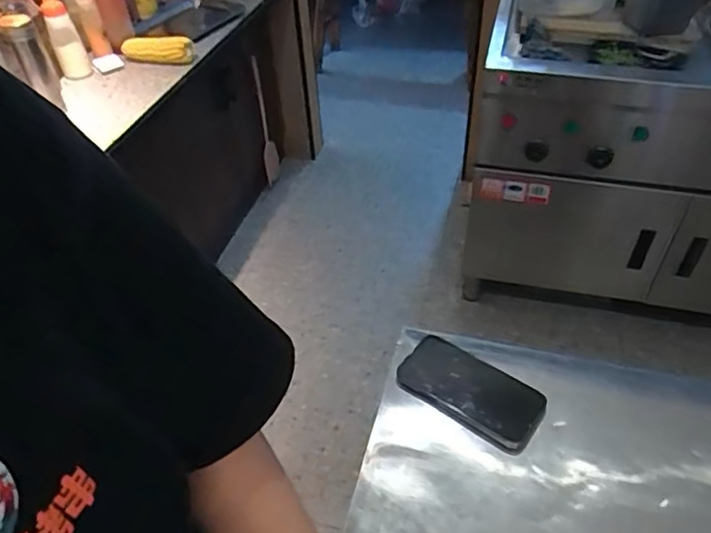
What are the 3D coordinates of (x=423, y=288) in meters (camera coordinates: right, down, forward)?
(0.216, 0.070, 1.799)

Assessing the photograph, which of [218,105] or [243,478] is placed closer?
[243,478]

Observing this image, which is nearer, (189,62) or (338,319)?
(189,62)

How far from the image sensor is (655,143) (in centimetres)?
113.9

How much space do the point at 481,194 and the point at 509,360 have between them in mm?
841

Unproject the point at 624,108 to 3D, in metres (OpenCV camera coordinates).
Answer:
(0.535, -0.313, 1.122)

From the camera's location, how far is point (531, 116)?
1.205 metres

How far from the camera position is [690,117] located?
42.20 inches

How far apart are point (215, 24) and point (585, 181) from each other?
123.5 centimetres

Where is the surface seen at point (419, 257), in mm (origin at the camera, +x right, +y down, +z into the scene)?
(206, -28, 1817)

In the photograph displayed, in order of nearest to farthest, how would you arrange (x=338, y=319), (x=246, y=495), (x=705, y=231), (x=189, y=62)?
(x=246, y=495), (x=705, y=231), (x=189, y=62), (x=338, y=319)

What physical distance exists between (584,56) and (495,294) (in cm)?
72.6

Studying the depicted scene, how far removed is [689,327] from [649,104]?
72.9cm

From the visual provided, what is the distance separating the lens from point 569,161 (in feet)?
4.060

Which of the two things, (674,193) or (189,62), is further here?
(189,62)

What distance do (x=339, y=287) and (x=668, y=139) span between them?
3.216 feet

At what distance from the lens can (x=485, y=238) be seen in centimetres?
152.2

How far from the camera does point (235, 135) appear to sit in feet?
5.942

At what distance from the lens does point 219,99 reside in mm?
1734

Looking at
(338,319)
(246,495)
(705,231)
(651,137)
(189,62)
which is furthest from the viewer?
(338,319)

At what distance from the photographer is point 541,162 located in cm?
126.1

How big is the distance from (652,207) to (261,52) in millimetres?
1518

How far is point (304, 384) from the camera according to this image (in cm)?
151.1
